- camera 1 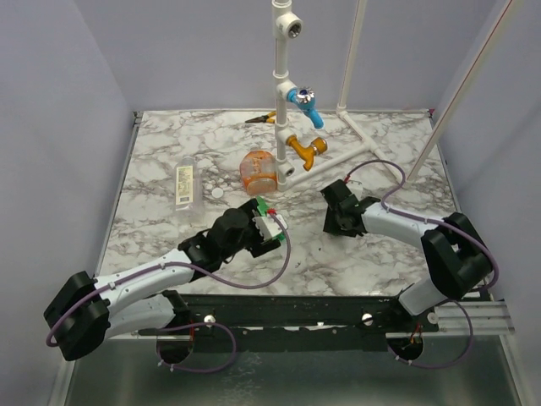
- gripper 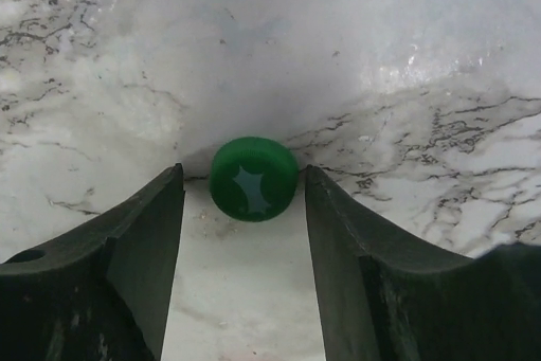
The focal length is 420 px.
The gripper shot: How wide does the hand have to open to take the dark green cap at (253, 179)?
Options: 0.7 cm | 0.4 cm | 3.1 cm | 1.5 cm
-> 3.1 cm
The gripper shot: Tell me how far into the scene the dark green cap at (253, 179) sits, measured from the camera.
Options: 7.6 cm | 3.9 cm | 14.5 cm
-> 14.5 cm
